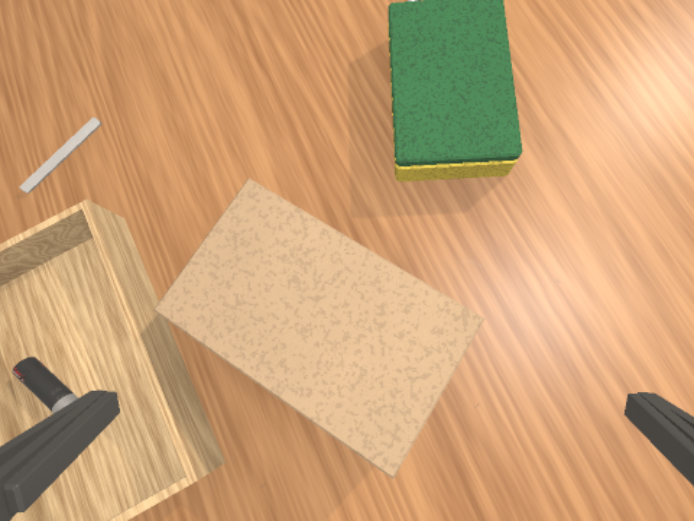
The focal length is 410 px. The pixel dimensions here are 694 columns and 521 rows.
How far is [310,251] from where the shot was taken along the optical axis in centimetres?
15.4

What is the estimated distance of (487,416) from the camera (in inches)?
7.12

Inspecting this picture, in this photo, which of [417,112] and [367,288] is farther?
[417,112]

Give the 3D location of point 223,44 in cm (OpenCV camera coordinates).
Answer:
(-7.2, -12.6, 24.2)

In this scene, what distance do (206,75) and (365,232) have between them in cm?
13.2

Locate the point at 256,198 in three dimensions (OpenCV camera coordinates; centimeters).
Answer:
(-3.5, -2.4, 16.1)

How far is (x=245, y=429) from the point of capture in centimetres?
19.2

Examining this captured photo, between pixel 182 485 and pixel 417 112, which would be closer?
pixel 182 485

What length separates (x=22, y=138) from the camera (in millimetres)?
243

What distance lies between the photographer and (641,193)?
195 millimetres

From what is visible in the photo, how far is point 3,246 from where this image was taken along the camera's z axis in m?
0.20

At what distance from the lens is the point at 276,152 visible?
0.22 m

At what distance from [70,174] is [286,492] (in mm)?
203

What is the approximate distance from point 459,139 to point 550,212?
0.06 metres

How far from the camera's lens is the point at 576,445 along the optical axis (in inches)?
6.85

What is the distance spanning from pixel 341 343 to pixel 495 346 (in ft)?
0.27

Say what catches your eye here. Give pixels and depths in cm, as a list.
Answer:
- tray (84, 349): 20.6 cm
- sponge (451, 90): 19.2 cm
- box (321, 323): 14.7 cm
- battery (44, 384): 19.4 cm
